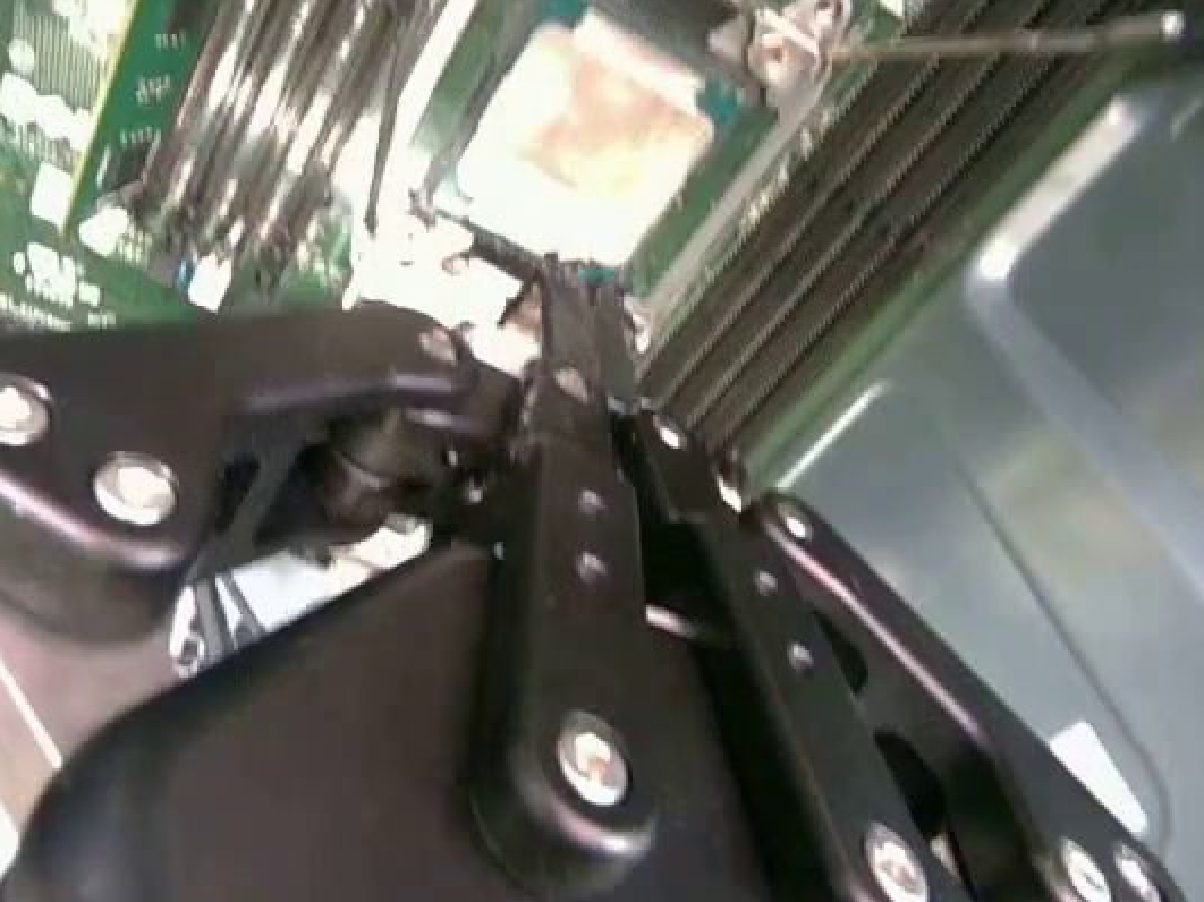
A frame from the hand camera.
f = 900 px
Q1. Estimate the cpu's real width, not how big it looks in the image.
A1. Around 4.3cm across.

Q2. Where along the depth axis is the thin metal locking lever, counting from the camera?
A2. It's roughly 17.7cm from the lens.

